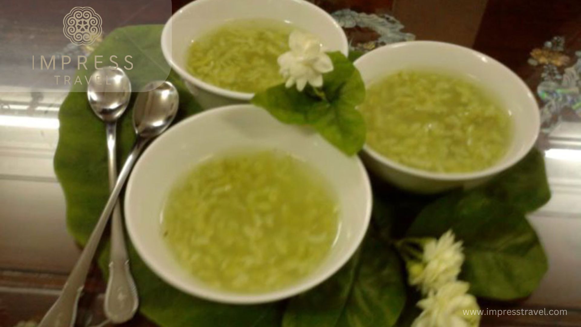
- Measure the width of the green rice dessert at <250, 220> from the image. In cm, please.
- I'd say 8.3 centimeters.
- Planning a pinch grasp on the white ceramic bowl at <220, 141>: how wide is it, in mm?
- Approximately 116 millimeters.
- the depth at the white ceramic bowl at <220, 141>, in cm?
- Roughly 41.7 centimeters from the viewpoint.
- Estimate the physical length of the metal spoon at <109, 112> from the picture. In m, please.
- Around 0.129 meters, longest side.
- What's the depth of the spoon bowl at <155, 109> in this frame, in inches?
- Looks like 17.7 inches.
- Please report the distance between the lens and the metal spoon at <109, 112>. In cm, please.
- Roughly 44.9 centimeters.
